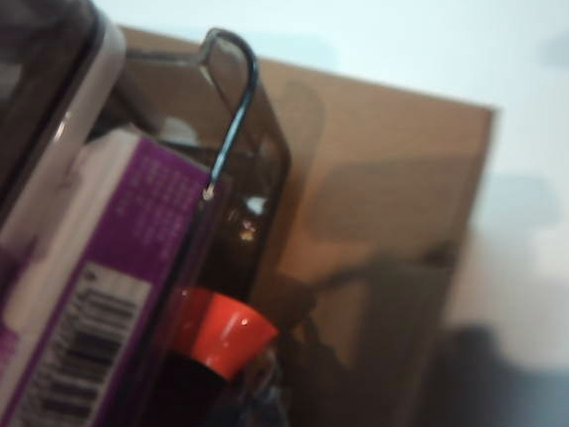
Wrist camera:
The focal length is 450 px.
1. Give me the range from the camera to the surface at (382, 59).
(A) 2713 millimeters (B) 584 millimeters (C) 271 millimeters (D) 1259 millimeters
C
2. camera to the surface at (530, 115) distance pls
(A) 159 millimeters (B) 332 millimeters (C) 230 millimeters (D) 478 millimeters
C
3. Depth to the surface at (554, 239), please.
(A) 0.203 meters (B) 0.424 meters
A
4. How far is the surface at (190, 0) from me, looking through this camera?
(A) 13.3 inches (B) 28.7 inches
A
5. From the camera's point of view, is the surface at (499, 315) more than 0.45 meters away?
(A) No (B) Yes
A
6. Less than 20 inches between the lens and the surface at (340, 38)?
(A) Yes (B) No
A
